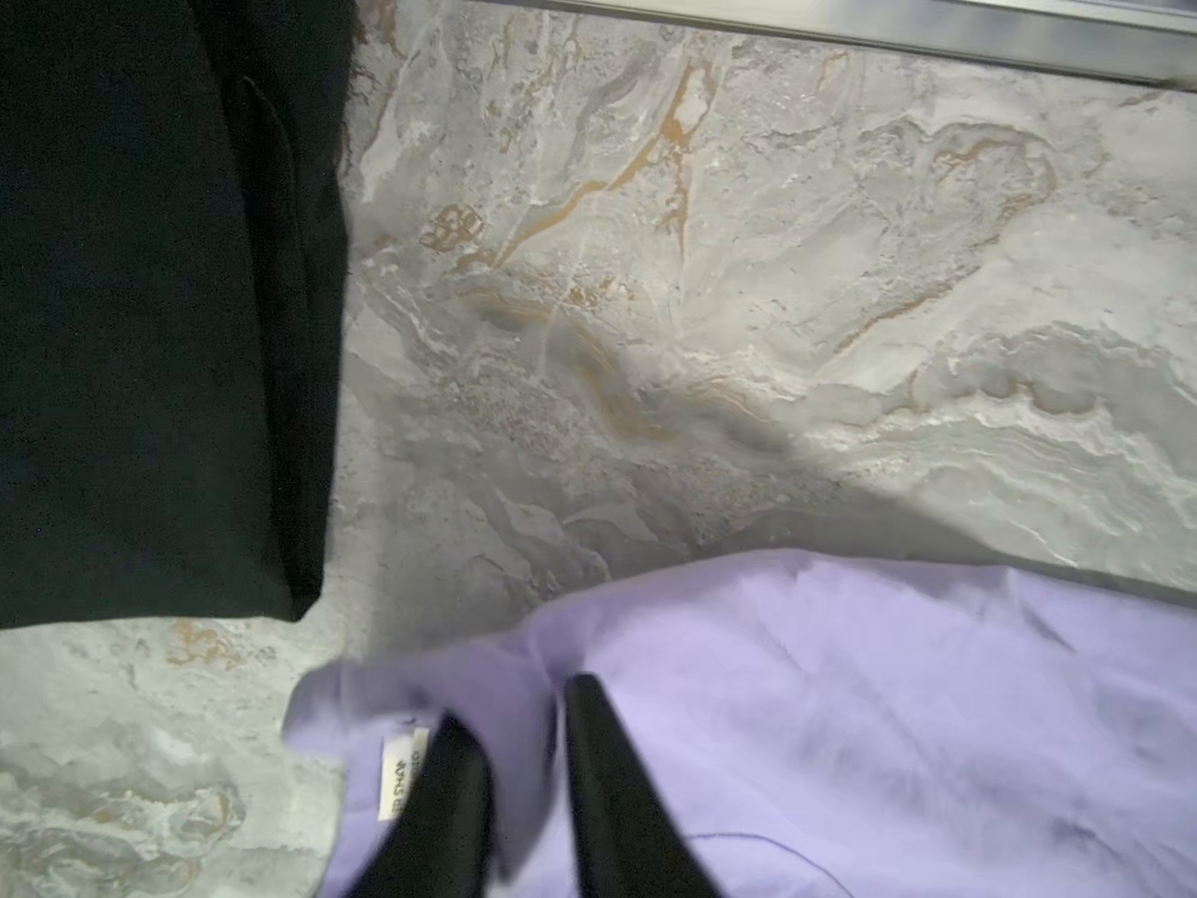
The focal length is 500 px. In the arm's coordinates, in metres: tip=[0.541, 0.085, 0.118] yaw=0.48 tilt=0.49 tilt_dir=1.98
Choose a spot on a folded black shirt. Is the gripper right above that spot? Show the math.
Folded black shirt: at (57, 312)
Where the gripper would land: (520, 566)
Gap right in the picture ≈ -0.150 m
Gap up in the picture ≈ 0.086 m
Picture right, in the arm's axes = (cos(yaw), sin(yaw)) = (cos(0.48), sin(0.48)) = (0.887, 0.462)
Picture up, in the arm's axes = (-sin(yaw), cos(yaw)) = (-0.462, 0.887)
Move = gap right × picture right + gap up × picture up = -0.150 × (0.887, 0.462) + 0.086 × (-0.462, 0.887) = (-0.173, 0.007) m
New position = tip + move = (0.541, 0.085) + (-0.173, 0.007) = (0.368, 0.092) m
Distance to move = √((-0.173)² + 0.007²) = 0.173 m
Lined up (within 0.02 m)? 0.173 ≥ 0.02, so no
